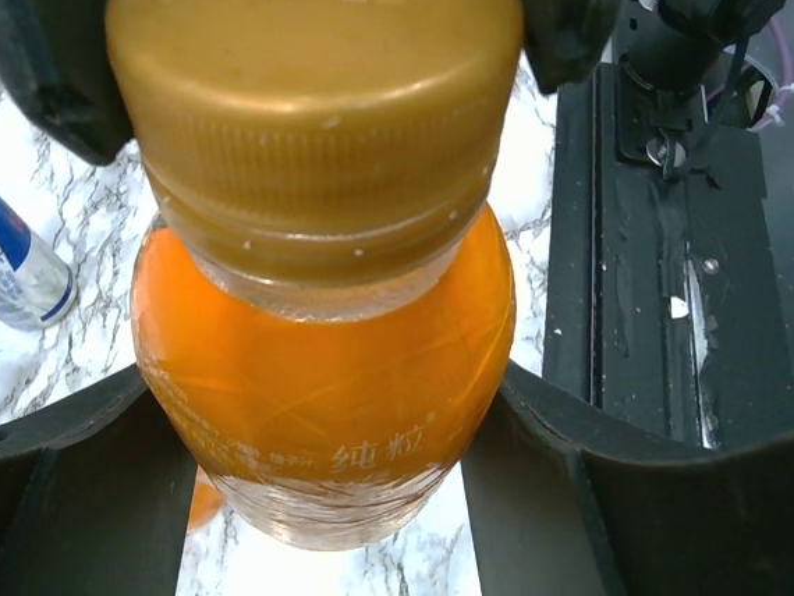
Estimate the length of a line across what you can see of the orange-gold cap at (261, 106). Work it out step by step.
Real span ~ 3.4 cm
Edge pixels: (127, 106), (506, 106)
Apparent span = 506 - 127 = 379 px
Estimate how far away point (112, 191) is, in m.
0.40
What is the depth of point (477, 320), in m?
0.08
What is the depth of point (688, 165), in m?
0.42
